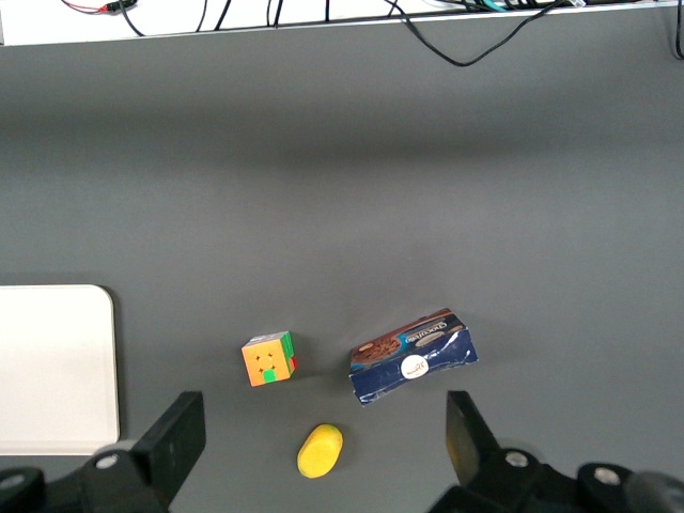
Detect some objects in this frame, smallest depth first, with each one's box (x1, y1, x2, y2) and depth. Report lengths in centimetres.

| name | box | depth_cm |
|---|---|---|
| blue cookie box | [349, 325, 478, 405] | 50.3 |
| colorful puzzle cube | [242, 331, 296, 387] | 56.0 |

